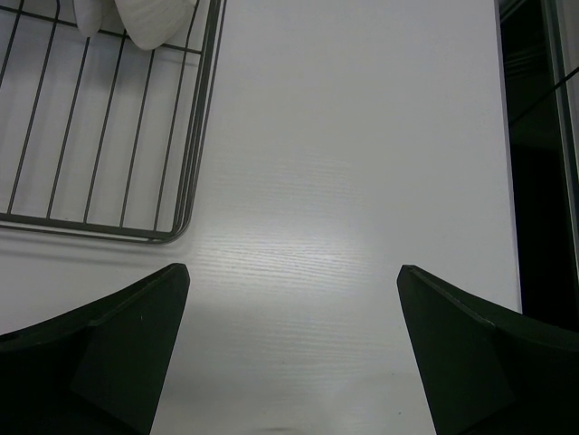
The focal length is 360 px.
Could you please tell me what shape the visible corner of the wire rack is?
The visible corner of the wire rack is rounded.
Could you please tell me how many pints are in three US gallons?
24 US pints
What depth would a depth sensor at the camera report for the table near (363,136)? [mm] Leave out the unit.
416
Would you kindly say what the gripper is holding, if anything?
Nothing; it's empty
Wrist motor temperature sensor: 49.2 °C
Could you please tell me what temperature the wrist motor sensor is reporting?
The wrist motor sensor is reporting 49.2 °C.
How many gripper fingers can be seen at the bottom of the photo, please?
Two fingers
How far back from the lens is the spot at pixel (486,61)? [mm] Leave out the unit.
484
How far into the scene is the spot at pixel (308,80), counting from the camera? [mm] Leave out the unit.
411
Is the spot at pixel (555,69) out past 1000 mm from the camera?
no
